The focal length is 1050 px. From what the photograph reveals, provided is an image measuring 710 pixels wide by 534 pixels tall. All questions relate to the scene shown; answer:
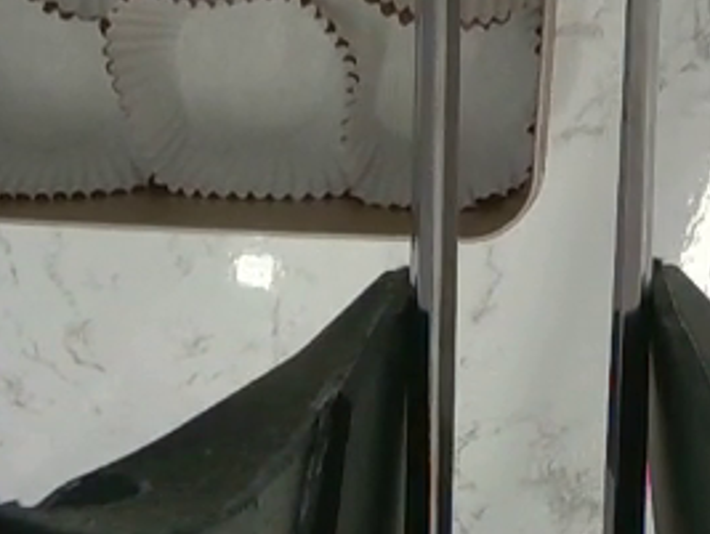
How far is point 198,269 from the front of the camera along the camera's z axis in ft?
1.209

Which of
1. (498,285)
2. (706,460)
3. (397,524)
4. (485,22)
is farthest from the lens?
(498,285)

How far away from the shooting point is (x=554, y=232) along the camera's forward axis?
1.137ft

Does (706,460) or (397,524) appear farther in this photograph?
(397,524)

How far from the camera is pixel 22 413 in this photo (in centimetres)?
40.1

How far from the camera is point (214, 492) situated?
0.078 m

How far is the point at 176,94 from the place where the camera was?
12.28 inches

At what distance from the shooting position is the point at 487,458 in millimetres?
387

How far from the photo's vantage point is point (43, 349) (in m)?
0.389

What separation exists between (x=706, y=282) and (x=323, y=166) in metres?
0.138

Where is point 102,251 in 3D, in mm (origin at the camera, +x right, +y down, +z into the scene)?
(-83, -6, 370)

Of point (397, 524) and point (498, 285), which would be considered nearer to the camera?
point (397, 524)

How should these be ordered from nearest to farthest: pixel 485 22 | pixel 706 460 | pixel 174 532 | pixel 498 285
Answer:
pixel 174 532 → pixel 706 460 → pixel 485 22 → pixel 498 285

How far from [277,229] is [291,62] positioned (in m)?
0.048

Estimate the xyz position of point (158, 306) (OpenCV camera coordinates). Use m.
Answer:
(-0.066, 0.013, 0.376)

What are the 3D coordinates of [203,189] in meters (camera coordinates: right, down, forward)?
(-0.044, -0.024, 0.324)

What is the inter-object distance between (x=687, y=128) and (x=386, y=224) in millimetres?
105

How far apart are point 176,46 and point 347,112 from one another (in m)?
0.051

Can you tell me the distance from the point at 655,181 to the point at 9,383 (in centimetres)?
23.6

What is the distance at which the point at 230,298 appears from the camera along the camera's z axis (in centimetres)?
37.2

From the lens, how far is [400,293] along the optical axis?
131mm

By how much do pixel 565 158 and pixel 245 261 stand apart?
113mm

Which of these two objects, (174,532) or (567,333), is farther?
(567,333)
